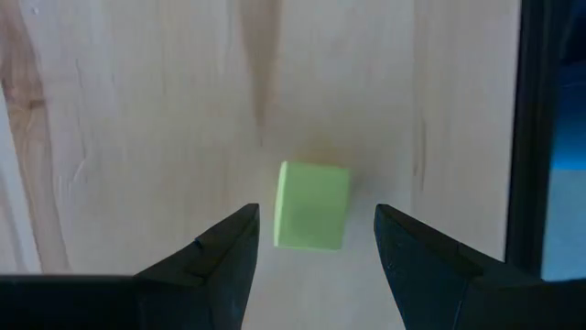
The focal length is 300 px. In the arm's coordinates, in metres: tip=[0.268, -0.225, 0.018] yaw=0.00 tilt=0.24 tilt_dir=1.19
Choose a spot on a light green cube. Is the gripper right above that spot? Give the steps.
Light green cube: at (311, 205)
Where the gripper would land: (315, 208)
Error right in the image ≈ -0.001 m
Error up in the image ≈ 0.001 m
Image right, in the arm's axes = (cos(yaw), sin(yaw)) = (cos(0.00), sin(0.00)) = (1.000, 0.000)
Image up, in the arm's axes = (-sin(yaw), cos(yaw)) = (0.000, 1.000)
Move = error right * image right + error up * image up = -0.001 * (1.000, 0.000) + 0.001 * (0.000, 1.000) = (-0.001, 0.001) m
New position = tip + move = (0.268, -0.225) + (-0.001, 0.001) = (0.267, -0.224) m
Distance to move = sqrt((-0.001)^2 + 0.001^2) = 0.001 m
Lined up (within 0.02 m)? 0.001 < 0.02, so yes
